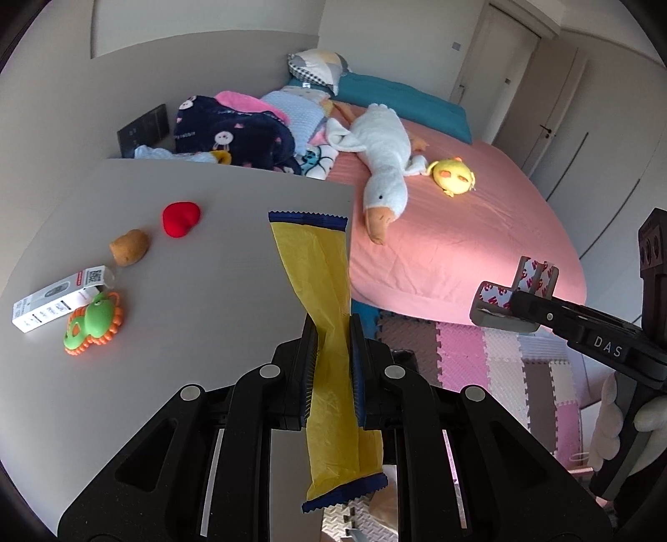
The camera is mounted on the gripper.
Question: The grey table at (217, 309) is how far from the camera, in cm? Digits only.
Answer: 21.0

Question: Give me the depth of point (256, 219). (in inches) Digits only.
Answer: 11.3

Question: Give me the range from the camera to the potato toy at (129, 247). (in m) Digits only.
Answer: 0.199

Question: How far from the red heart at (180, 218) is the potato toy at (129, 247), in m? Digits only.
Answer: 0.066

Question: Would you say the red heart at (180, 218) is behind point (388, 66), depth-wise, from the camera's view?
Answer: no

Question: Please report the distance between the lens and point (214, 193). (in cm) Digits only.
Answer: 30.3

